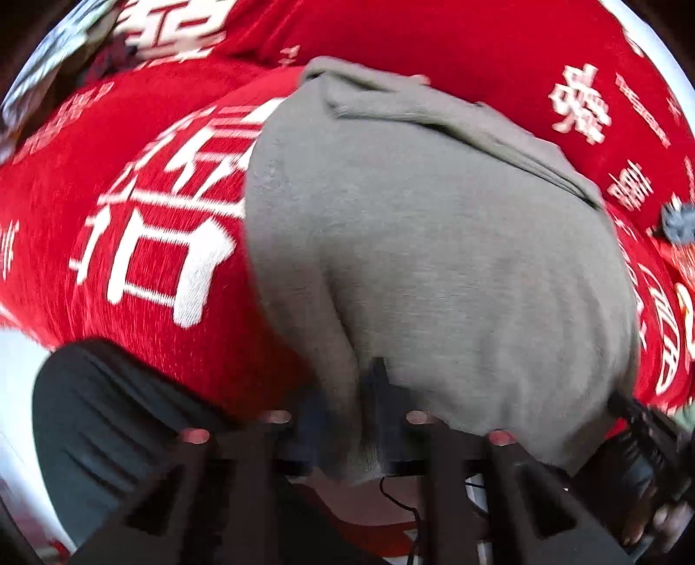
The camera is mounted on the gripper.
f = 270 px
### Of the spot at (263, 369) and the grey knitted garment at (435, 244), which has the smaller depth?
spot at (263, 369)

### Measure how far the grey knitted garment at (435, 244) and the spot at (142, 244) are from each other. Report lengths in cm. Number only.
16.0

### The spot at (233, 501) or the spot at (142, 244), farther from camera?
spot at (142, 244)

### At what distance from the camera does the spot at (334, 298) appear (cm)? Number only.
11.8

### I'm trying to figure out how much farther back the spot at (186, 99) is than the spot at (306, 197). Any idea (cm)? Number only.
8.5

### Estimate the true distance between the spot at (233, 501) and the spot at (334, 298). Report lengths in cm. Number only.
9.0

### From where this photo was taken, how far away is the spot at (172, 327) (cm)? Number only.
10.8

